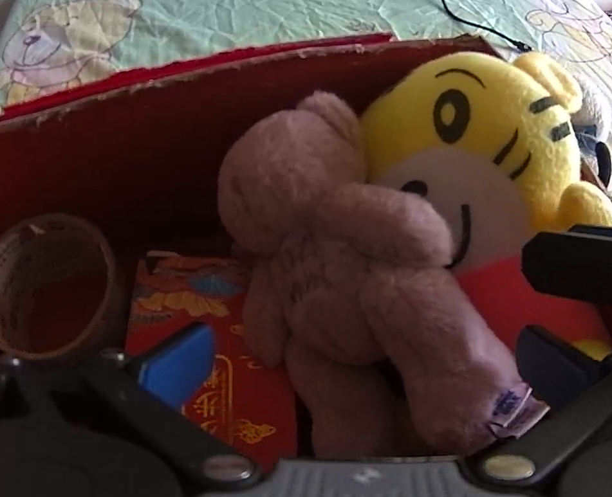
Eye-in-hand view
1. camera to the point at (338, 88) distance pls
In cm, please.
22.1cm
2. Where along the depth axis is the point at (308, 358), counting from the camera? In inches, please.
7.5in
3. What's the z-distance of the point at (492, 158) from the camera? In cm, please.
16.6cm
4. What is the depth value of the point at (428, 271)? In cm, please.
15.9cm
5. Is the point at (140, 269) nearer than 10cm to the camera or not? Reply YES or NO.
NO
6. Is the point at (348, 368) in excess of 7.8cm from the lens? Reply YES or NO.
YES
